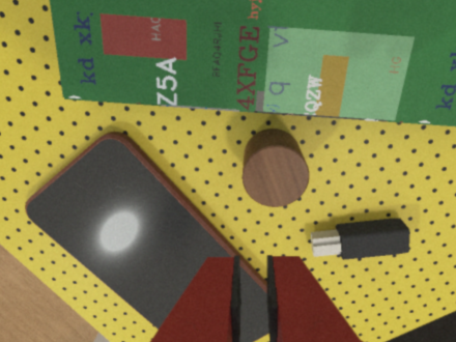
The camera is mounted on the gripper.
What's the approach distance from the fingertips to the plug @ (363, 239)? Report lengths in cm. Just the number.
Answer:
7.7
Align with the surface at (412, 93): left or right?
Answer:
right
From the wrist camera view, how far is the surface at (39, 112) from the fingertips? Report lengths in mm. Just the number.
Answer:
143
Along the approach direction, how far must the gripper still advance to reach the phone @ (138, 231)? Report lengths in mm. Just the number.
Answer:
84
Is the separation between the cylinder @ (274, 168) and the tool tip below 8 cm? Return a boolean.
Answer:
True
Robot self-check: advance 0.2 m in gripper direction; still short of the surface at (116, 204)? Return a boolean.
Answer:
False
